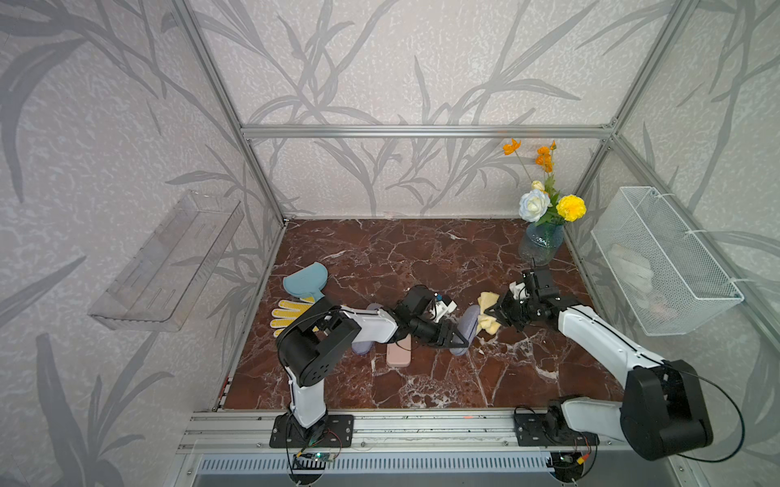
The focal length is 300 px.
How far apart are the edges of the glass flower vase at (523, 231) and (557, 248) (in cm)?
12.1
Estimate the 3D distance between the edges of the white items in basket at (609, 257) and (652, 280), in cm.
11.1
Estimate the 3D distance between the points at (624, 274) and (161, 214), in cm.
114.8
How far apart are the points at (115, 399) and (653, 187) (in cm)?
131.4
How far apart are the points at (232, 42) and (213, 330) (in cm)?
79.1
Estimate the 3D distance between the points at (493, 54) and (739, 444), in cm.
91.5
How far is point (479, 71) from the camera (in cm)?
84.9
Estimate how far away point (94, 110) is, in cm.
54.1
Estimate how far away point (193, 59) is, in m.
0.777
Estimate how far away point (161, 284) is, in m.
0.690
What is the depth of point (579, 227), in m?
1.201
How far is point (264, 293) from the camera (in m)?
1.018
